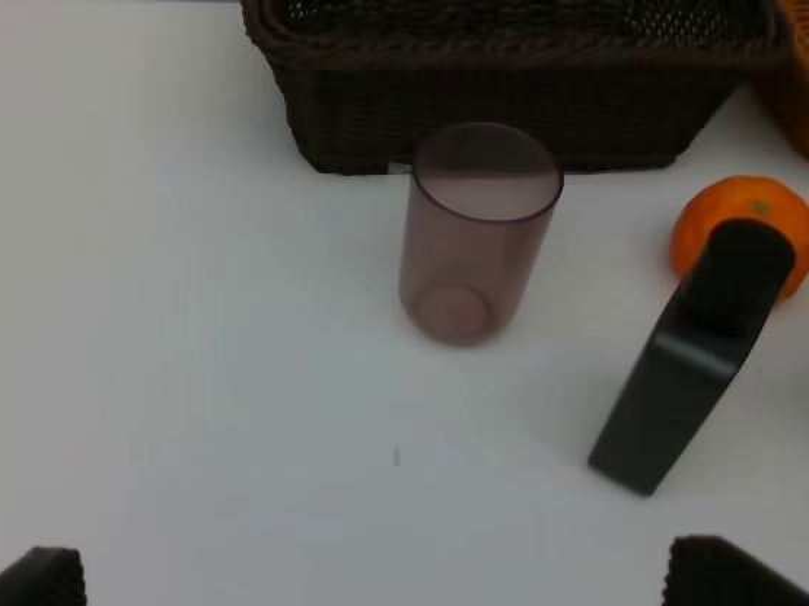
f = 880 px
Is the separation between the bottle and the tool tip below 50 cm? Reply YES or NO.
YES.
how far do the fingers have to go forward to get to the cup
Close to 27.3 cm.
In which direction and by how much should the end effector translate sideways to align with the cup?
Something like 5.4 cm right.
